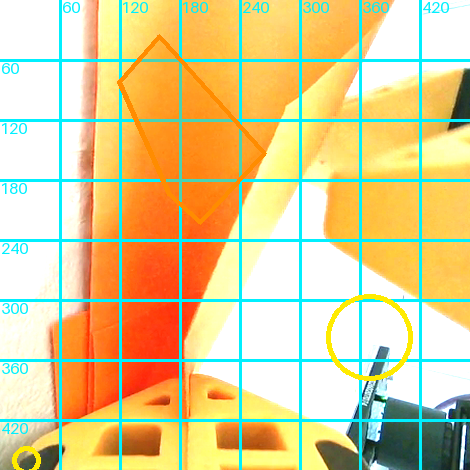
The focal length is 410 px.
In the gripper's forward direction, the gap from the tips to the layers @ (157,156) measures 1.4 cm.
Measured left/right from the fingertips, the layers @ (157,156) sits 0.6 cm to the left.
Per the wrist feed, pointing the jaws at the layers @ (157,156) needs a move up.
